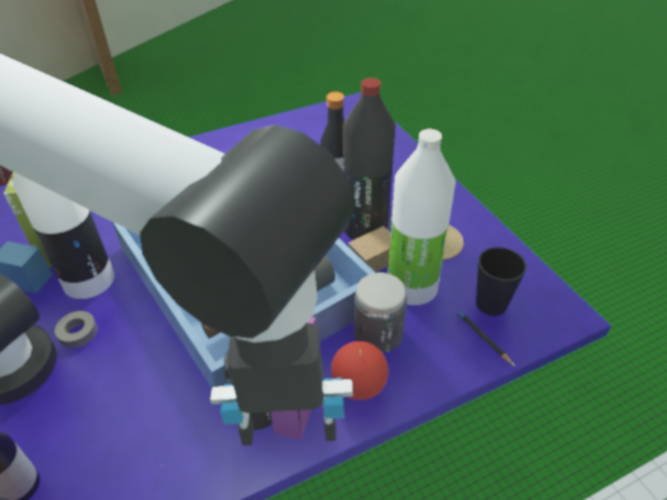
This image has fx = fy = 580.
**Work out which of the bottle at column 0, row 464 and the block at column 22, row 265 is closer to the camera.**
bottle

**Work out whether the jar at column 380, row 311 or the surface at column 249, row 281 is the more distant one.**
jar at column 380, row 311

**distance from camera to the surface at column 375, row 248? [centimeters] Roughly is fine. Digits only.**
102

